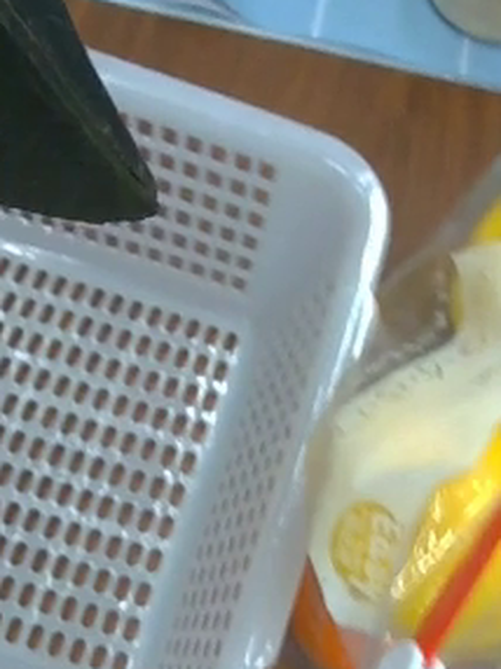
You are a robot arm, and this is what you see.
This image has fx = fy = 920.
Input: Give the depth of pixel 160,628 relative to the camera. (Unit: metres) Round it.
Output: 0.39
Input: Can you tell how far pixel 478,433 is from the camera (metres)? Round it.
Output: 0.23
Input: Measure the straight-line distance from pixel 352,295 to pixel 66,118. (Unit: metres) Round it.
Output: 0.25
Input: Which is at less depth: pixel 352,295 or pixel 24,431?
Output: pixel 352,295
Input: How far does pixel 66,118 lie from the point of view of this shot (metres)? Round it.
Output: 0.11
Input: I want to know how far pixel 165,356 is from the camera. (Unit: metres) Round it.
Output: 0.45
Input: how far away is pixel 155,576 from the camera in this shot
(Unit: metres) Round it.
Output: 0.40
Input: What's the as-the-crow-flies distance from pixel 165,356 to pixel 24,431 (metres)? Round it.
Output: 0.08
